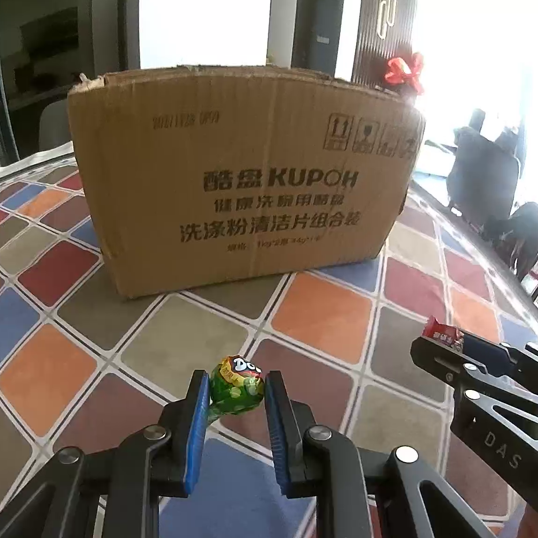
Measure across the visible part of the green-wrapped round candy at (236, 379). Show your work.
True size: about 2.5 cm
Endpoints: (236, 355), (236, 414)
Size in the image = 414 - 355 = 59 px
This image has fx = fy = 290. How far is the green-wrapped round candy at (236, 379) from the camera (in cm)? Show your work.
Distance = focal length * true size / size in the image = 290 * 2.5 / 59 = 12.3 cm
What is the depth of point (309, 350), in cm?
18.6
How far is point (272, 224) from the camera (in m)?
0.18
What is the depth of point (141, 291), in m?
0.20
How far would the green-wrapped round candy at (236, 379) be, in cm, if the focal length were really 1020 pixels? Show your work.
Distance = focal length * true size / size in the image = 1020 * 2.5 / 59 = 43.2 cm
